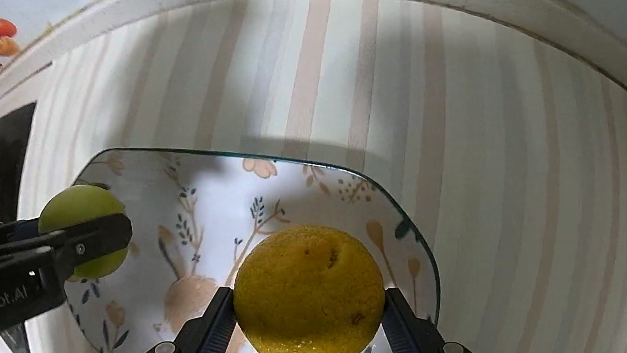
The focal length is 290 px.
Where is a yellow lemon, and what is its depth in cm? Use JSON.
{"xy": [308, 300], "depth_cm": 8.7}
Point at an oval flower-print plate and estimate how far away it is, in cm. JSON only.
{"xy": [198, 211], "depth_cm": 16.7}
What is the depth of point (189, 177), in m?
0.159
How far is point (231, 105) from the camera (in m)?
0.173
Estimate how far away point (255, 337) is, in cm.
9.4
